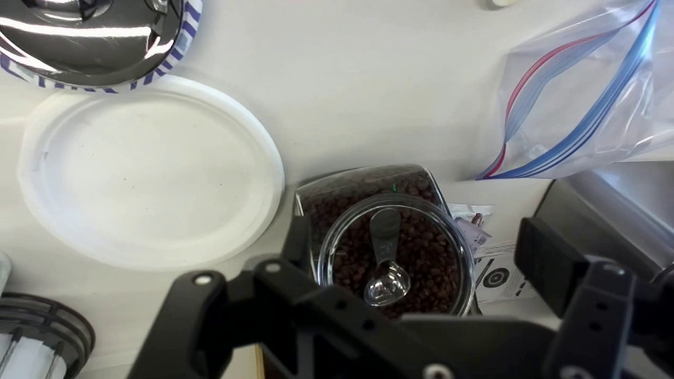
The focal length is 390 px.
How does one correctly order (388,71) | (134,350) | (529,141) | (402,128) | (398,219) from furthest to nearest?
(134,350)
(529,141)
(402,128)
(388,71)
(398,219)

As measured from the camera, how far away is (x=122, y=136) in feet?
1.127

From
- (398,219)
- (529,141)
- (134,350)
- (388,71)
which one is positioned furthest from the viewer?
(134,350)

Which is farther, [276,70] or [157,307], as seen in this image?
[157,307]

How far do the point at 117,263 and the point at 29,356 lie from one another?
0.398 feet

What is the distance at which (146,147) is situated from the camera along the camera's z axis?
1.164 feet

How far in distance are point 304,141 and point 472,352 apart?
0.323 metres

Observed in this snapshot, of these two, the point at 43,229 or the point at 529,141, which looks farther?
the point at 529,141

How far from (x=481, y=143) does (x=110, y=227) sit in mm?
408

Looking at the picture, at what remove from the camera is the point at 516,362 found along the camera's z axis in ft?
0.269

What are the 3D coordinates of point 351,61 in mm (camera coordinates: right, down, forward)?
(11, -117, 350)

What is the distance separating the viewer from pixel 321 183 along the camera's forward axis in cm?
36.3

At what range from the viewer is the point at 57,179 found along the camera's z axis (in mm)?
349

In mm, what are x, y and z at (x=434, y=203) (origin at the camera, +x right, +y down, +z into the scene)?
(85, 12, 346)

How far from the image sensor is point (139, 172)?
0.368 meters

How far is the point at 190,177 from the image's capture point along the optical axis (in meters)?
0.384

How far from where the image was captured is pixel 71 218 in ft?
1.217

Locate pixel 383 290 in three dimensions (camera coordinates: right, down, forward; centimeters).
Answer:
(3.9, 9.1, 35.0)

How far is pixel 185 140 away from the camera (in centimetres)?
36.0

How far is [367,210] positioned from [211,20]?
7.71 inches

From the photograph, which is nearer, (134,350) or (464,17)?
(464,17)

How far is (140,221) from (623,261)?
1.757 feet

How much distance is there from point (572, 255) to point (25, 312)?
0.499 m
